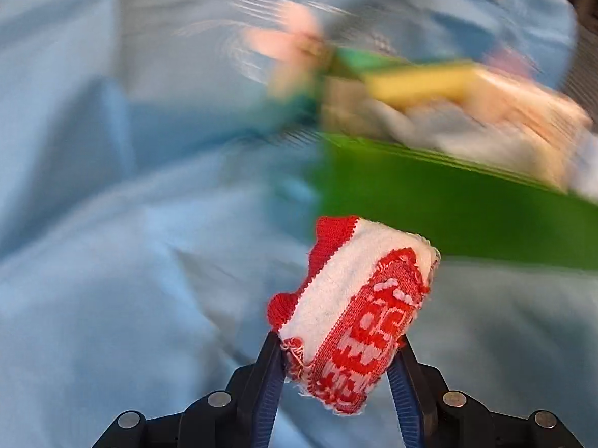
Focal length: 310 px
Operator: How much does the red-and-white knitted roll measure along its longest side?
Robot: That's around 6.5 cm.
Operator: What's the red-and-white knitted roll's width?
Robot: I'd say 4.1 cm.
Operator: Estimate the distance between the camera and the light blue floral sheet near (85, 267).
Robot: 16.2 cm, roughly.
